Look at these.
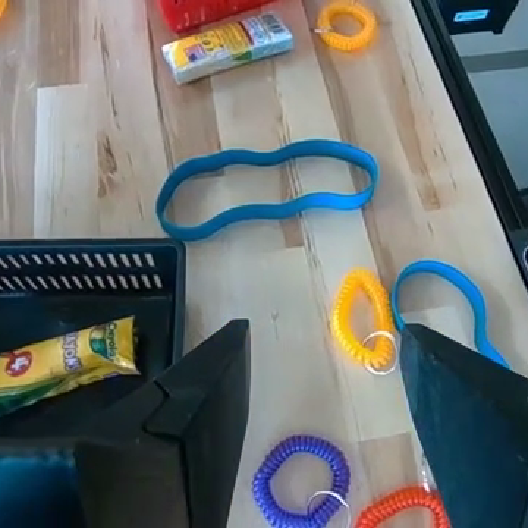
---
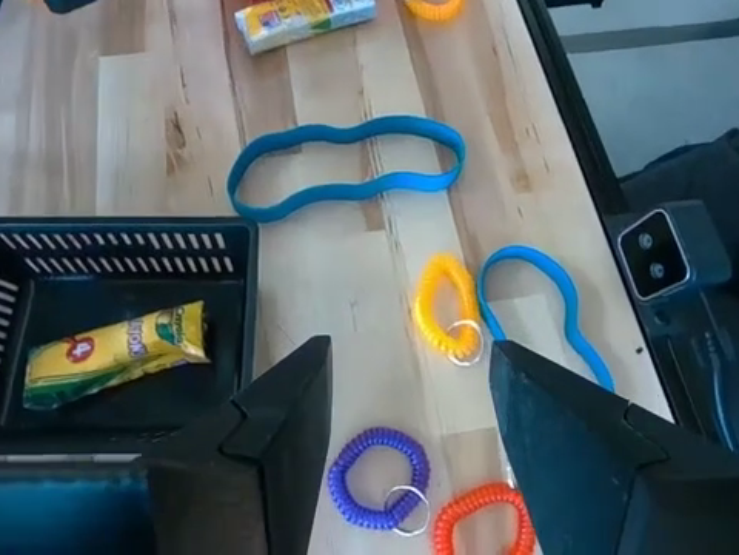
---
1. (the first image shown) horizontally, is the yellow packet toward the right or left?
left
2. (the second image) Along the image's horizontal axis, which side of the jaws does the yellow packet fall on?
left
